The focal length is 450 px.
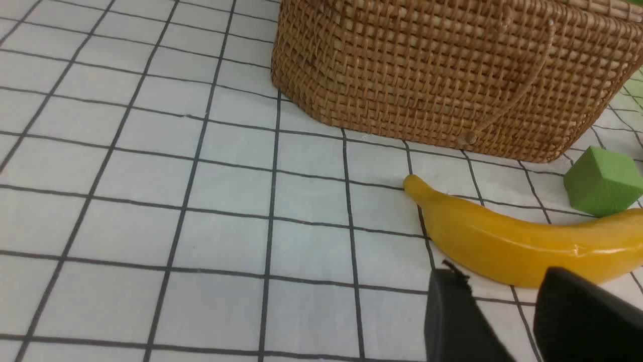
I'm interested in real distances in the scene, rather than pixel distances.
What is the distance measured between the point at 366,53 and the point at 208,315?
7.15 inches

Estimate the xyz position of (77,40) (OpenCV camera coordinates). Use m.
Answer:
(-0.182, -0.107, 0.335)

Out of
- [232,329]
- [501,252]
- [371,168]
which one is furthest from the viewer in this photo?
[371,168]

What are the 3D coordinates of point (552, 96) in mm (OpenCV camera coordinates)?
(153, -61, 306)

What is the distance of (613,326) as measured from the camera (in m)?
0.090

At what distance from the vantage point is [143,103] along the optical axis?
30.4 centimetres

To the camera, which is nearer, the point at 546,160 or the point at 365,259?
the point at 365,259

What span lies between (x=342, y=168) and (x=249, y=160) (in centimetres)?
6.2

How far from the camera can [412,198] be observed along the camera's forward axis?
29.2 cm

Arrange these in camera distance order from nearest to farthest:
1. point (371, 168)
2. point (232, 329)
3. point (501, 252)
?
point (232, 329), point (501, 252), point (371, 168)

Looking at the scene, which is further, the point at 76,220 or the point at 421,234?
the point at 421,234

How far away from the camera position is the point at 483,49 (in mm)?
286

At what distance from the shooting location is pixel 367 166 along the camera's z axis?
313 millimetres

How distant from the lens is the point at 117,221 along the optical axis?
0.235 m

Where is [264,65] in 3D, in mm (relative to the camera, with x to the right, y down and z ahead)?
(-49, -99, 370)

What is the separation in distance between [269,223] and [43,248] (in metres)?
0.110

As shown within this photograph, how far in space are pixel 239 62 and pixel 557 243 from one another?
262mm

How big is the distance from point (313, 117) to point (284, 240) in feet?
0.375

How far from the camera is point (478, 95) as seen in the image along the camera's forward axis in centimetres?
30.9

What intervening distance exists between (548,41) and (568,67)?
0.027m

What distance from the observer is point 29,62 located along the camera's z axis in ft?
1.001

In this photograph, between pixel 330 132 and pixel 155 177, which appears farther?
pixel 330 132

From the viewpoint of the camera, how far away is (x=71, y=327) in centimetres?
19.3
